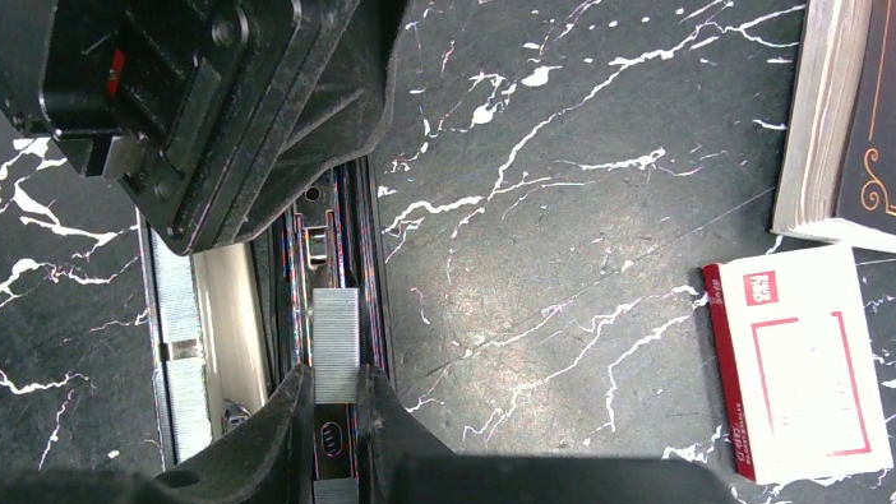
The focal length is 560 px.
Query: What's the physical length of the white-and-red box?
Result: 67 mm, roughly.
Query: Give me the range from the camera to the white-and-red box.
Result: 166 mm or so.
